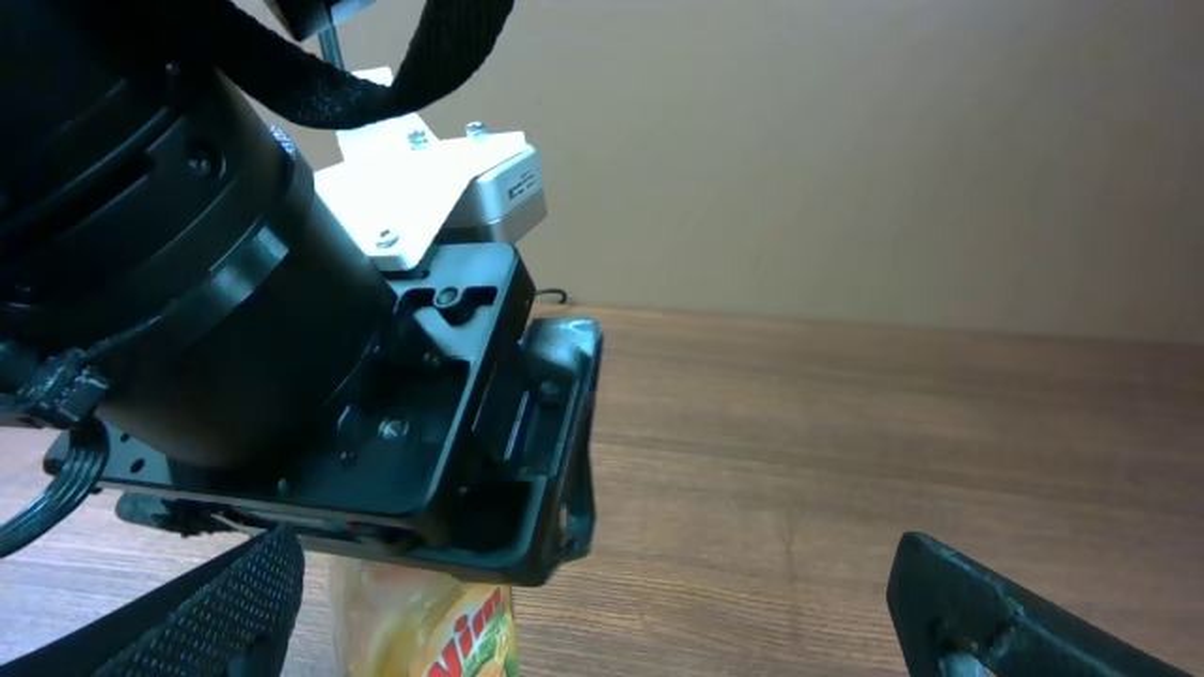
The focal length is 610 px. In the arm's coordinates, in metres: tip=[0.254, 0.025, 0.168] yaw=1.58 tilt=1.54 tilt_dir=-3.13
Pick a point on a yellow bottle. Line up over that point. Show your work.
Yellow bottle: pixel (424, 627)
Spot straight below the gripper: below the picture
Offset right in the picture ≈ -0.046 m
Offset up in the picture ≈ 0.043 m
Picture right, in the arm's axes = (cos(yaw), sin(yaw)) = (cos(1.58), sin(1.58)) = (-0.009, 1.000)
Picture up, in the arm's axes = (-sin(yaw), cos(yaw)) = (-1.000, -0.009)
Move = offset right × picture right + offset up × picture up = -0.046 × (-0.009, 1.000) + 0.043 × (-1.000, -0.009) = (-0.043, -0.046) m
Target = tip + move = (0.254, 0.025) + (-0.043, -0.046) = (0.211, -0.021) m
Distance to move = √((-0.043)² + (-0.046)²) = 0.063 m
Lined up before the move (within 0.02 m)? 0.063 ≥ 0.02, so no
